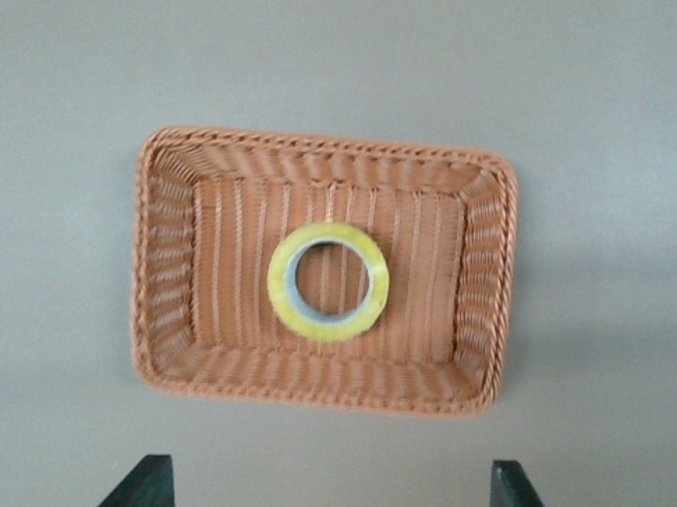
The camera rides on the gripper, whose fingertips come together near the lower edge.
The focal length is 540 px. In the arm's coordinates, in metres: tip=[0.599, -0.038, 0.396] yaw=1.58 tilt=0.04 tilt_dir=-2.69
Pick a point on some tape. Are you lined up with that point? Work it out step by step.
Tape: pixel (309, 322)
Spot straight below the gripper: (364, 331)
Offset right in the image ≈ -0.052 m
Offset up in the image ≈ 0.010 m
Image right, in the arm's axes = (cos(yaw), sin(yaw)) = (cos(1.58), sin(1.58)) = (-0.009, 1.000)
Image up, in the arm's axes = (-sin(yaw), cos(yaw)) = (-1.000, -0.009)
Move = offset right * image right + offset up * image up = -0.052 * (-0.009, 1.000) + 0.010 * (-1.000, -0.009) = (-0.010, -0.052) m
New position = tip + move = (0.599, -0.038) + (-0.010, -0.052) = (0.589, -0.090) m
Distance to move = sqrt((-0.010)^2 + (-0.052)^2) = 0.053 m
Lined up (within 0.02 m)? 0.053 >= 0.02, so no
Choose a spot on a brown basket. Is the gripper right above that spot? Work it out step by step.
Brown basket: pixel (222, 192)
Spot straight below the gripper: (364, 331)
Offset right in the image ≈ -0.142 m
Offset up in the image ≈ 0.139 m
Image right, in the arm's axes = (cos(yaw), sin(yaw)) = (cos(1.58), sin(1.58)) = (-0.009, 1.000)
Image up, in the arm's axes = (-sin(yaw), cos(yaw)) = (-1.000, -0.009)
Move = offset right * image right + offset up * image up = -0.142 * (-0.009, 1.000) + 0.139 * (-1.000, -0.009) = (-0.138, -0.143) m
New position = tip + move = (0.599, -0.038) + (-0.138, -0.143) = (0.461, -0.181) m
Distance to move = sqrt((-0.138)^2 + (-0.143)^2) = 0.199 m
Lined up (within 0.02 m)? 0.199 >= 0.02, so no
